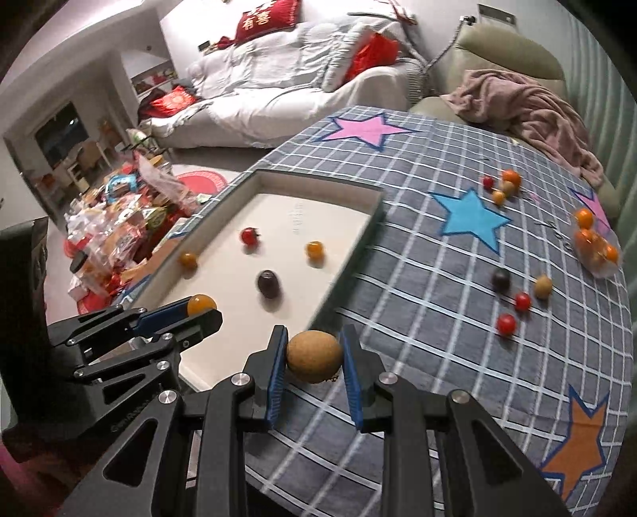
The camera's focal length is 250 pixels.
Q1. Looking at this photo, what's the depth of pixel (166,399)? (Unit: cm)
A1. 6.2 centimeters

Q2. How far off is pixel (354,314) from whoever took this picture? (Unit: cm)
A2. 22.5 centimeters

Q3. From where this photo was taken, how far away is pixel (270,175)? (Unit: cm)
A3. 35.8 centimeters

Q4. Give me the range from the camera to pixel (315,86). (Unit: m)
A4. 1.084 meters

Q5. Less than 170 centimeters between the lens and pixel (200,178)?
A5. yes

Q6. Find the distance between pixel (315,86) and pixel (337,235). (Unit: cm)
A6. 127.1 centimeters

